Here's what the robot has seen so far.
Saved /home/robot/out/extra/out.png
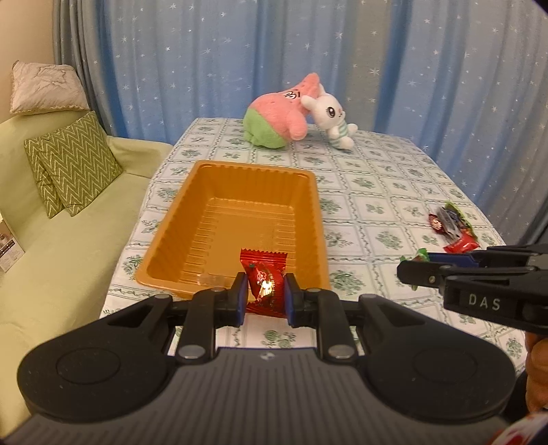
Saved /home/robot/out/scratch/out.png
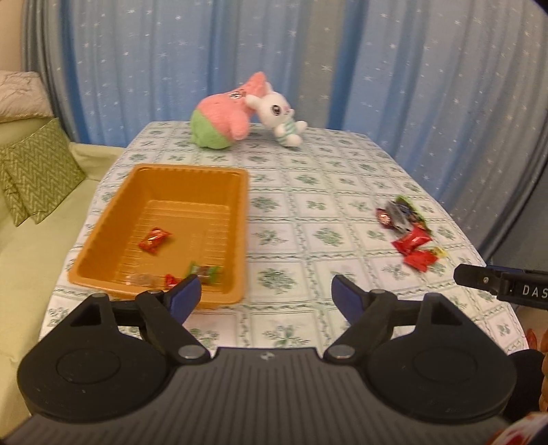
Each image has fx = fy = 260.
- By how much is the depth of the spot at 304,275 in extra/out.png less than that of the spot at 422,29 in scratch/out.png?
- 32.1 cm
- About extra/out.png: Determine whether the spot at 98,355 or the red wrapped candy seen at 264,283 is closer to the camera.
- the spot at 98,355
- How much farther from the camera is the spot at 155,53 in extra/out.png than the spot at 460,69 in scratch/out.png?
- 24.6 cm
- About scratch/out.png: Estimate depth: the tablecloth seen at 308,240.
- 42.6 cm
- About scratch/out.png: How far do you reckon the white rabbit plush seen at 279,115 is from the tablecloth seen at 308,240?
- 36.8 cm
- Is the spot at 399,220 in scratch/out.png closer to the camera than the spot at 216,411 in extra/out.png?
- no
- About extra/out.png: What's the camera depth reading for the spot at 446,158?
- 88.8 cm
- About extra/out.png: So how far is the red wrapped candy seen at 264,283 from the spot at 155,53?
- 118.9 cm
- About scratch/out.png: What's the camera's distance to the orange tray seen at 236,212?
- 37.3 cm
